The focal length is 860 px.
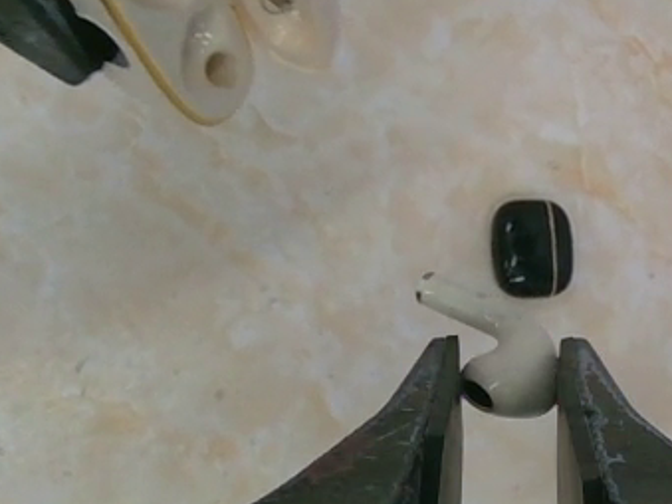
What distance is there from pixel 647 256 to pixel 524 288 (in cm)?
9.1

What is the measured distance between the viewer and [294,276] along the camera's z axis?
0.443 metres

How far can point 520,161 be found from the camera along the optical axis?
474 millimetres

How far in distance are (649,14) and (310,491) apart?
1.613ft

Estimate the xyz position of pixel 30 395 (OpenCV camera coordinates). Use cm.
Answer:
(-12.9, 6.3, 41.6)

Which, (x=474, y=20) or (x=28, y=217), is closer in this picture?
(x=28, y=217)

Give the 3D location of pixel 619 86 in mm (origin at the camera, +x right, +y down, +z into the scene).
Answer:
(169, -100, 492)

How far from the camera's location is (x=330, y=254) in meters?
0.448

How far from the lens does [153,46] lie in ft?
0.554

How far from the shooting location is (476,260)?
18.16 inches

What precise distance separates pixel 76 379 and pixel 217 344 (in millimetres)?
61

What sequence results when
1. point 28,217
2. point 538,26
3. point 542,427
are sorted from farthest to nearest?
1. point 538,26
2. point 542,427
3. point 28,217

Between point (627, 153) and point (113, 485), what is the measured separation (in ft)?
1.052

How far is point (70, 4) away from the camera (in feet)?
0.551

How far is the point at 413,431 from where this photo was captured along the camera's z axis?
99mm

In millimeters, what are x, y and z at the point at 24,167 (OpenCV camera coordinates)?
(-136, -39, 429)

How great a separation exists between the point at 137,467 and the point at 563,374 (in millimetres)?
335

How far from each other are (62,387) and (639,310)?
299 mm

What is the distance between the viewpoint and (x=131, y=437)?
16.58 inches

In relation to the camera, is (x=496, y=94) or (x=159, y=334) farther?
(x=496, y=94)

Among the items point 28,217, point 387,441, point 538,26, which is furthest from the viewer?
point 538,26

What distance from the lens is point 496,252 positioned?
453 millimetres
